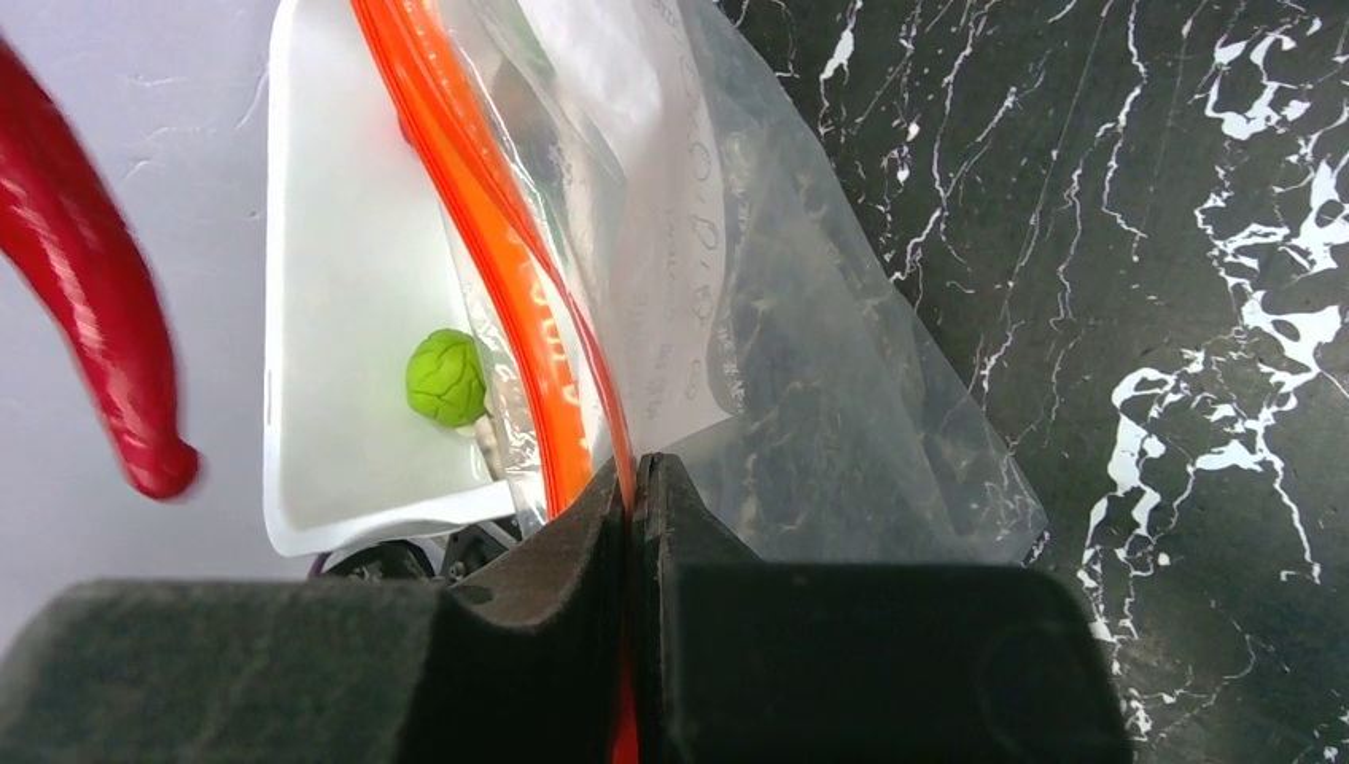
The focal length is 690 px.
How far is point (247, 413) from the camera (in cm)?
60.9
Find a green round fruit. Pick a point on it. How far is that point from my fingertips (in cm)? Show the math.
Where the fingertips would meet: at (636, 469), depth ≈ 14.9 cm
Green round fruit: at (447, 389), depth ≈ 48.2 cm
Ahead = object depth − fingertip depth = 48.2 − 14.9 = 33.3 cm
Right of the fingertips ≈ -15.1 cm
Down from the fingertips ≈ -1.7 cm
Distance = √(ahead² + right² + down²) = √(33.3² + (-15.1)² + (-1.7)²) = 36.6 cm
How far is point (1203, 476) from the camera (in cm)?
25.7
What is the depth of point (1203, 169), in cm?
26.7
